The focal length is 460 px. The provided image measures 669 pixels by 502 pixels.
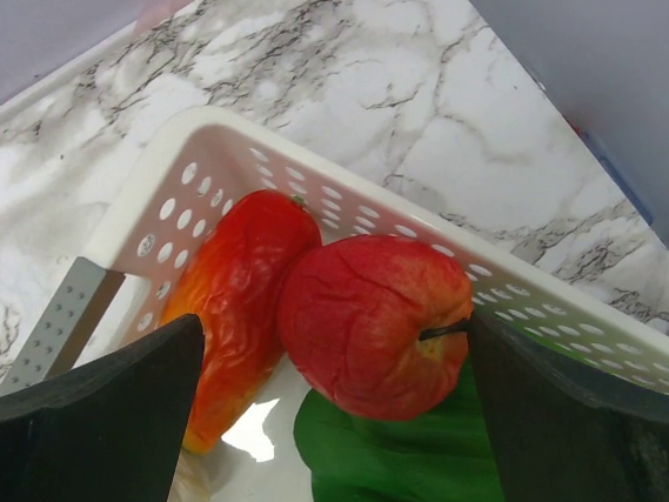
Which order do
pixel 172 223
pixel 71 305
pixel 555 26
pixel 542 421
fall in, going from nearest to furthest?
pixel 542 421
pixel 71 305
pixel 172 223
pixel 555 26

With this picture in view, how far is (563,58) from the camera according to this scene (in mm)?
244

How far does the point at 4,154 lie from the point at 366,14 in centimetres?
20.4

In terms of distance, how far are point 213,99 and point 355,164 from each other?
0.270 ft

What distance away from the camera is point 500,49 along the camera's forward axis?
0.249m

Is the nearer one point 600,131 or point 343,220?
point 343,220

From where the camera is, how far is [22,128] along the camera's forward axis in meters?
0.245

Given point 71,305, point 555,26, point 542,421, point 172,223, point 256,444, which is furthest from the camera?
point 555,26

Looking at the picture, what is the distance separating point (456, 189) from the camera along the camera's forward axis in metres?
0.238

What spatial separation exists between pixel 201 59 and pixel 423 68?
119mm

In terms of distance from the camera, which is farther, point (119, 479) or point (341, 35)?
point (341, 35)

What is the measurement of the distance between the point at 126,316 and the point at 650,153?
0.852 ft

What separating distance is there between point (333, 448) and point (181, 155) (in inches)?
5.13

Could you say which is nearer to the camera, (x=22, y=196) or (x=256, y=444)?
(x=256, y=444)

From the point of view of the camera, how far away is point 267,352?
0.616 ft

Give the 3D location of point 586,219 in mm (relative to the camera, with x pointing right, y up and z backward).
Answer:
(131, 17, -235)

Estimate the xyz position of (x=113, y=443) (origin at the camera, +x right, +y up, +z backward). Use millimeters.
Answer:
(-45, -39, -93)

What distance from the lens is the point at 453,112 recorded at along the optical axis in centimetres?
24.4

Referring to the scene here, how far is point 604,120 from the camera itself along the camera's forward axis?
24.3 centimetres

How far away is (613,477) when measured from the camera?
0.064m

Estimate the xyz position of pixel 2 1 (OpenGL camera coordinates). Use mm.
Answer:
(-149, 112, -214)

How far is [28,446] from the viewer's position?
0.070 m

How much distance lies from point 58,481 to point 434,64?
243 mm
